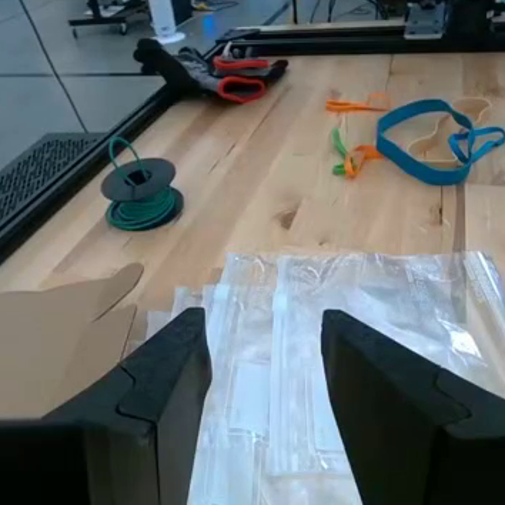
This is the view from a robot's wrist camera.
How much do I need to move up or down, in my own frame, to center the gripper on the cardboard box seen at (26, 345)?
down: 88 millimetres
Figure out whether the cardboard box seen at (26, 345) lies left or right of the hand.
left
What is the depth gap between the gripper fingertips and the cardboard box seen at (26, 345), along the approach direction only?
137 millimetres
